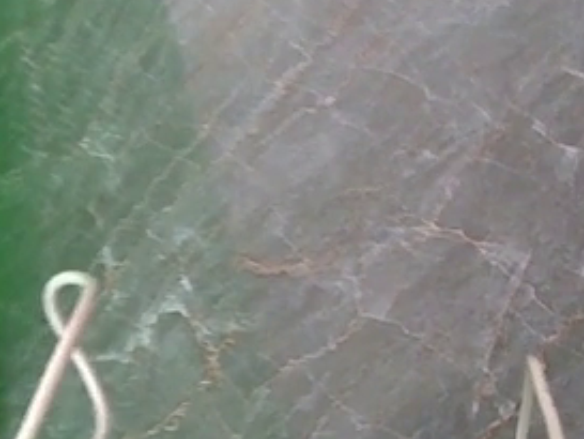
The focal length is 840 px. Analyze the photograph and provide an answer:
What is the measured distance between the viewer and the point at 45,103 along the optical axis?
0.930ft

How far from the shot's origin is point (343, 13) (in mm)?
231

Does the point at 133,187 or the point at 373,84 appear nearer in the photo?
the point at 373,84

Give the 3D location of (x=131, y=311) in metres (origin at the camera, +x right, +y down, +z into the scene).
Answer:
(-0.042, 0.024, 0.222)

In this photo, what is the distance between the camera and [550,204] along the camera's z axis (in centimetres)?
17.4

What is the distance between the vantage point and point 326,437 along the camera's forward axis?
176 millimetres

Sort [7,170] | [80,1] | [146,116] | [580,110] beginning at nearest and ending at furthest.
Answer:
[580,110], [146,116], [7,170], [80,1]

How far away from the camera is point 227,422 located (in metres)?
0.19

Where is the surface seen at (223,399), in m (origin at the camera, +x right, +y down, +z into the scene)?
(-0.016, 0.042, 0.195)

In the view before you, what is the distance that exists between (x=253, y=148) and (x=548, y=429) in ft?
0.36

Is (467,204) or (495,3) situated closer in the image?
(467,204)

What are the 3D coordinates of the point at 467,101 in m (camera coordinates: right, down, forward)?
(0.041, -0.028, 0.196)

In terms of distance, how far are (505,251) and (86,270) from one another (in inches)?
4.77

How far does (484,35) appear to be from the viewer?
203 millimetres

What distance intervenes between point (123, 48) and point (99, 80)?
13 mm

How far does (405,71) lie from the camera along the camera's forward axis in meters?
0.21

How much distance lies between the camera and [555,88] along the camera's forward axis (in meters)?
0.19

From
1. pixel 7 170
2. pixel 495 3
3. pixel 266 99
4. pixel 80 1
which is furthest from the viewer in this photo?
pixel 80 1

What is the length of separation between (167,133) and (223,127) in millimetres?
20

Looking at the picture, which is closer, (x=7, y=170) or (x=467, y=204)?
(x=467, y=204)

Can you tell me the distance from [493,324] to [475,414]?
0.02m

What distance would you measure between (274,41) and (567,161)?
0.10 metres

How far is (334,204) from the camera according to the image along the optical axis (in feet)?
0.67
